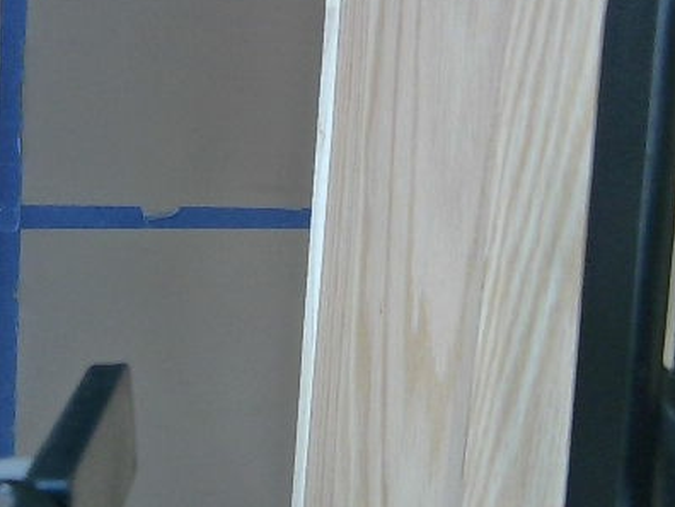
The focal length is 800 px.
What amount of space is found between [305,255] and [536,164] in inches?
6.86

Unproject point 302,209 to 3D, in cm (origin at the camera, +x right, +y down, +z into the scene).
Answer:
(-1.6, -2.1, 36.7)

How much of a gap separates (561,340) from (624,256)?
0.263 feet

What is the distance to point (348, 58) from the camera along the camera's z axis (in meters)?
0.330

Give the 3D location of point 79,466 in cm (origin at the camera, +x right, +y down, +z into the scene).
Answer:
(-3.6, 3.0, 11.3)

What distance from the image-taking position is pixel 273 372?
0.378 m

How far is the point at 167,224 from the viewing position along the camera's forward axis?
34.3 cm

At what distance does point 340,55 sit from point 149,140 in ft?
0.292

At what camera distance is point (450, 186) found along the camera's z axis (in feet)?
0.840

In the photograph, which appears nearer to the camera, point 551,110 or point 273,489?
point 551,110

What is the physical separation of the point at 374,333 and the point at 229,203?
3.59 inches

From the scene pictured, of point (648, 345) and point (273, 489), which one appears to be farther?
point (273, 489)

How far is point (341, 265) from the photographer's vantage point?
338mm

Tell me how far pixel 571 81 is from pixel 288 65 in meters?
0.175

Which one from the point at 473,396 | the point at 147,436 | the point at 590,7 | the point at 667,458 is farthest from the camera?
the point at 147,436

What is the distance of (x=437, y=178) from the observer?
263 millimetres

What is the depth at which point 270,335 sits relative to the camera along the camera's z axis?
374 millimetres

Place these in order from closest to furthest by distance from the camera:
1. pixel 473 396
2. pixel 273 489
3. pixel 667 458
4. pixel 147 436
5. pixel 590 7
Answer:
pixel 667 458 → pixel 590 7 → pixel 473 396 → pixel 147 436 → pixel 273 489

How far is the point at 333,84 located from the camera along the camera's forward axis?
0.344 metres

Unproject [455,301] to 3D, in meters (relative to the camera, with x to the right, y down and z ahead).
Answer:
(0.037, 0.015, 0.254)

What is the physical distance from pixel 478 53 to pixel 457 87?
0.57 inches

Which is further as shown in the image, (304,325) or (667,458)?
(304,325)

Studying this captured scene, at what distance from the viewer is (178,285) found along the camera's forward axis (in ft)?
1.152
